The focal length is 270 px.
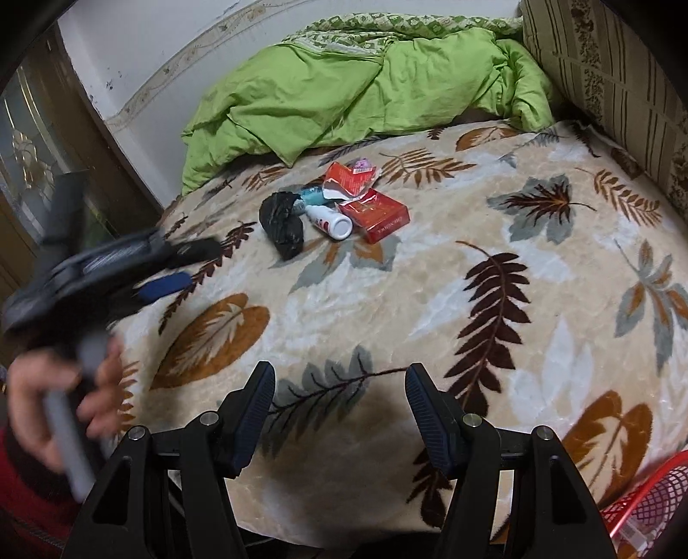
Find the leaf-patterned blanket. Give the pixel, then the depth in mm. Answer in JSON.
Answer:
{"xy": [452, 275], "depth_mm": 219}

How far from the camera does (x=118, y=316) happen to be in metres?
0.188

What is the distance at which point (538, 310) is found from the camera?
0.164 meters

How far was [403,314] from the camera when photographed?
0.212 meters

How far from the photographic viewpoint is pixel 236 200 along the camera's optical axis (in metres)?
0.514

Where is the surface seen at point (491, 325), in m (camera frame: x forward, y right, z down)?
(0.175, 0.114, 0.022)

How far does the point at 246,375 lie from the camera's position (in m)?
0.223

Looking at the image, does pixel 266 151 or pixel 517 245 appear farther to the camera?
pixel 266 151

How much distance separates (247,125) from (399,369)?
61.3cm

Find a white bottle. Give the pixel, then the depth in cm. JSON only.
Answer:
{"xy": [328, 221], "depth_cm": 29.6}

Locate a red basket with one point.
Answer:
(645, 507)

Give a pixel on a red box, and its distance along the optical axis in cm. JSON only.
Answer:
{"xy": [374, 214], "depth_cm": 28.6}

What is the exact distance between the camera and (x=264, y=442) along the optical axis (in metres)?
0.178

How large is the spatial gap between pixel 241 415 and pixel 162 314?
35.5 centimetres

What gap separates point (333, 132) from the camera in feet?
1.706

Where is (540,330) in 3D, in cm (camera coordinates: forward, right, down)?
(15.5, 15.0, 2.5)

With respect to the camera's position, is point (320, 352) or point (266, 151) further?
point (266, 151)

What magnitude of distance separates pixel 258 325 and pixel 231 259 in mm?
157

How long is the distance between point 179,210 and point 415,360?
0.773 metres

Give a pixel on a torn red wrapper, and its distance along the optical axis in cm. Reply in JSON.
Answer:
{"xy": [351, 178], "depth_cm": 35.6}

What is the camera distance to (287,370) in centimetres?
21.4

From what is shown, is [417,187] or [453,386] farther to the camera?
[417,187]

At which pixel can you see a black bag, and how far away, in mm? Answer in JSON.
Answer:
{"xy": [282, 224], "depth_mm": 314}
